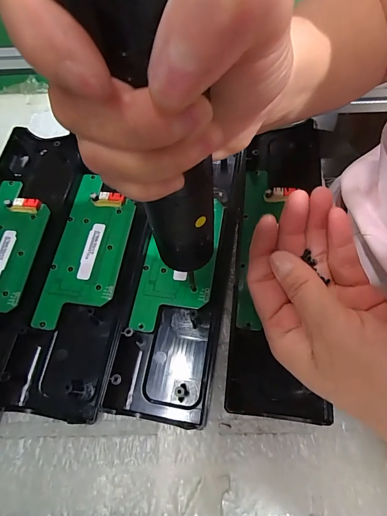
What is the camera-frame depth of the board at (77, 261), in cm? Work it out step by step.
Edges: (100, 178), (47, 330)
True size across the line of sight ≈ 12.8 cm
Size in the image = √((100 - 47)² + (330 - 178)²) = 161 px
Focal length ≈ 320 px
Distance = focal length · true size / size in the image = 320 · 12.8 / 161 = 25.4 cm
